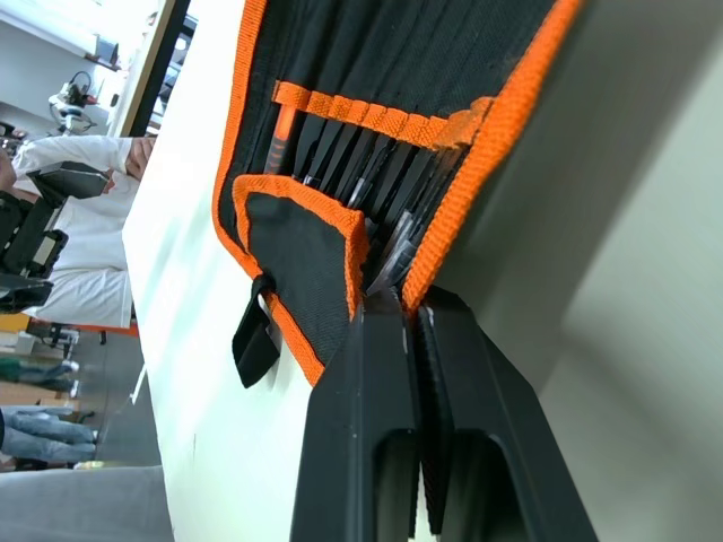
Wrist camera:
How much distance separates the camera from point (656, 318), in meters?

~0.079 m

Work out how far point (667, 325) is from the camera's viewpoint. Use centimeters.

~7.8 cm

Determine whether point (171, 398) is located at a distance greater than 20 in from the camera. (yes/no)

no

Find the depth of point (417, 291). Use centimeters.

~8.5 cm

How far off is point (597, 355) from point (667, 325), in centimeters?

~1.3 cm

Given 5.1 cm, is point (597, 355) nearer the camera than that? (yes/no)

no

